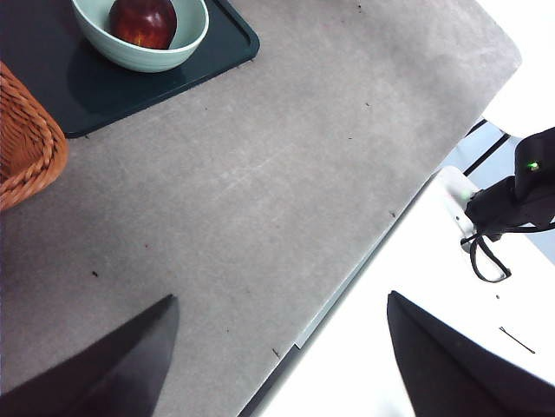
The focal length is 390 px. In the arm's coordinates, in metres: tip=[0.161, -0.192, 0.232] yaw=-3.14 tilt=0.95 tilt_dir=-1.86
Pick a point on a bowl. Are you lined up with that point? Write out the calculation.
Bowl: at (141, 56)
Going straight down, the gripper lands at: (177, 387)
Error right in the picture ≈ -0.076 m
Error up in the picture ≈ 0.256 m
Picture right, in the arm's axes = (cos(yaw), sin(yaw)) = (cos(-3.14), sin(-3.14)) = (-1.000, -0.002)
Picture up, in the arm's axes = (-sin(yaw), cos(yaw)) = (0.002, -1.000)
Move = error right · picture right + error up · picture up = -0.076 · (-1.000, -0.002) + 0.256 · (0.002, -1.000) = (0.077, -0.256) m
Goal = tip + move = (0.161, -0.192) + (0.077, -0.256) = (0.238, -0.448) m
Distance to move = √(0.077² + (-0.256)²) = 0.267 m
Lined up (within 0.02 m)? 0.267 ≥ 0.02, so no
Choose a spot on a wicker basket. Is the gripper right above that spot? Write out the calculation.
Wicker basket: at (33, 143)
Going straight down, the gripper lands at: (177, 387)
Error right in the picture ≈ -0.127 m
Error up in the picture ≈ 0.140 m
Picture right, in the arm's axes = (cos(yaw), sin(yaw)) = (cos(-3.14), sin(-3.14)) = (-1.000, -0.002)
Picture up, in the arm's axes = (-sin(yaw), cos(yaw)) = (0.002, -1.000)
Move = error right · picture right + error up · picture up = -0.127 · (-1.000, -0.002) + 0.140 · (0.002, -1.000) = (0.127, -0.140) m
Goal = tip + move = (0.161, -0.192) + (0.127, -0.140) = (0.288, -0.332) m
Distance to move = √(0.127² + (-0.140)²) = 0.189 m
Lined up (within 0.02 m)? 0.189 ≥ 0.02, so no
